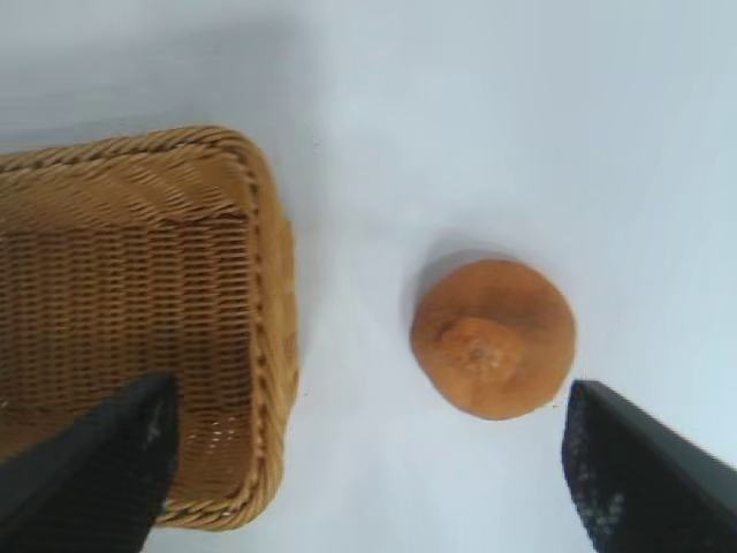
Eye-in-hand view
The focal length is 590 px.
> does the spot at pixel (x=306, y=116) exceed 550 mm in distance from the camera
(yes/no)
no
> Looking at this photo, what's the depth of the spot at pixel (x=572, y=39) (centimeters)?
33.8
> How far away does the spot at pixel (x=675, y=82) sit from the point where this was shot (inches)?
12.8
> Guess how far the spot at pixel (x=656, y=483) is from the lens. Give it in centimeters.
8.8
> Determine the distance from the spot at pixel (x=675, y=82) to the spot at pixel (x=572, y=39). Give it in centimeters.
6.0
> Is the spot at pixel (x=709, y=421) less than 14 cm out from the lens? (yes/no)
no
